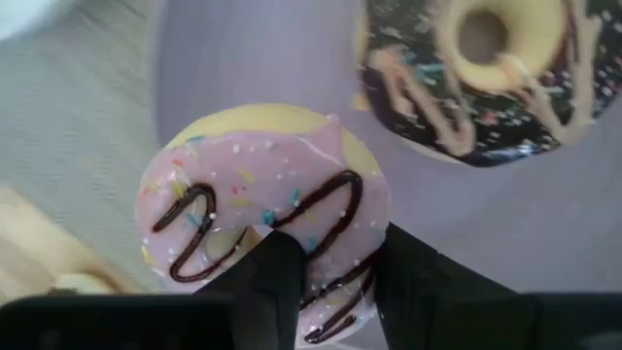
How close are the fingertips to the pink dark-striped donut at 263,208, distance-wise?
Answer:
~0.038 meters
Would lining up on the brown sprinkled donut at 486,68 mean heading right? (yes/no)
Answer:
yes
